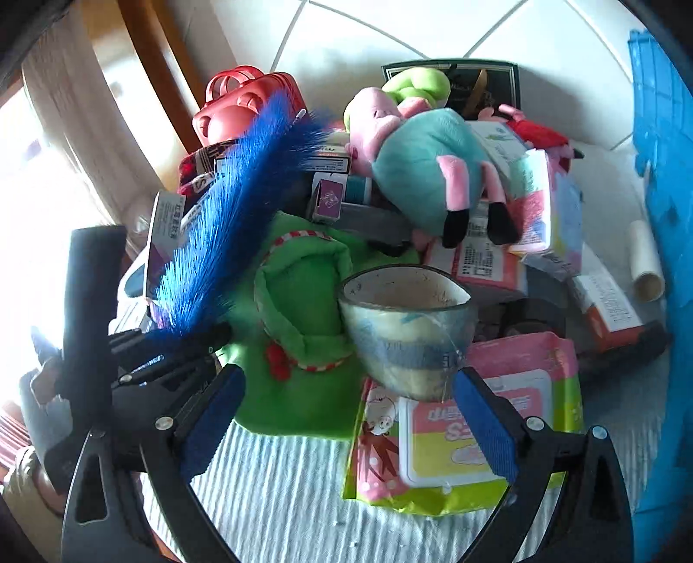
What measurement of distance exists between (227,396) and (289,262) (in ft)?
0.343

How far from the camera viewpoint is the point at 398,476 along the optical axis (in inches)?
4.71

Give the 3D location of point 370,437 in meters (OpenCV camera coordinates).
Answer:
(0.014, 0.083, 0.137)

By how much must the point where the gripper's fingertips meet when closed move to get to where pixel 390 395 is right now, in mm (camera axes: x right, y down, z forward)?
(24, 21, 11)

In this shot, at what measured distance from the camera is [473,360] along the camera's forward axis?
0.438 ft

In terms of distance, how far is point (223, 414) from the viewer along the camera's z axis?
0.283 ft

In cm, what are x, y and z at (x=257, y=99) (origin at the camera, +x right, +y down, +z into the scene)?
(-19.1, -41.8, 43.7)

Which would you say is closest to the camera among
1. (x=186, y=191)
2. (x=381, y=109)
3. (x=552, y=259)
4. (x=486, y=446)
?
(x=486, y=446)

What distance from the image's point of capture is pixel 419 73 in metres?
0.304

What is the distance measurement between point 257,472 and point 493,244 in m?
0.264

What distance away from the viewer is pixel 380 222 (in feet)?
0.718

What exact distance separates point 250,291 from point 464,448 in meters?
0.172

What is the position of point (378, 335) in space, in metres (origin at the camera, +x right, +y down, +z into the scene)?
(0.015, 0.019, 0.121)

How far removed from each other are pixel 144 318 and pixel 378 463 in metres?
0.433

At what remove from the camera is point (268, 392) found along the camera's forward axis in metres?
0.175

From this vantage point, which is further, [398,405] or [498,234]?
[498,234]

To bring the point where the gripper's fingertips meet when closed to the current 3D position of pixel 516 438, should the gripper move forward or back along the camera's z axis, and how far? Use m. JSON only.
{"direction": "back", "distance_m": 0.070}

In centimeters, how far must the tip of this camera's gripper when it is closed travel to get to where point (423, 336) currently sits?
4.1

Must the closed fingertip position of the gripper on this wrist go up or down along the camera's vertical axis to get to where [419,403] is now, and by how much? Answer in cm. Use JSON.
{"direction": "down", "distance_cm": 2.4}

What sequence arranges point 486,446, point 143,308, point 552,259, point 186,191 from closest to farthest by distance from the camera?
point 486,446 → point 552,259 → point 186,191 → point 143,308

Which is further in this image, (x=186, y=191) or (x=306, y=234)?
(x=186, y=191)

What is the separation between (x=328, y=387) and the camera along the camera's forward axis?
177mm

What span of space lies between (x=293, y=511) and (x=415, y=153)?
0.275 m

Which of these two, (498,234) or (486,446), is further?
(498,234)

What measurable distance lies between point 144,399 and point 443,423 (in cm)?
15.2

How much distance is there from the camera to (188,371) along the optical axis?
123mm

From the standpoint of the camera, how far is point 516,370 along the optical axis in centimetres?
11.9
